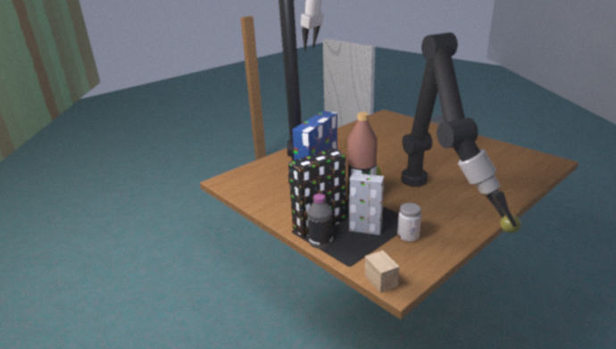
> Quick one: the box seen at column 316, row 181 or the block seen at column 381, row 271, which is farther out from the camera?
the box
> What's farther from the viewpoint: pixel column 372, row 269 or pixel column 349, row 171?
pixel column 349, row 171
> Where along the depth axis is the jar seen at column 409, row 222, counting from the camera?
around 1.21 m
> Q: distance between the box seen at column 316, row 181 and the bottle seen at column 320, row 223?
around 0.12 m
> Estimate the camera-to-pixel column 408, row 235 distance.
around 1.23 m
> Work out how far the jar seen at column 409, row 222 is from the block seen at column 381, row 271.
around 0.22 m
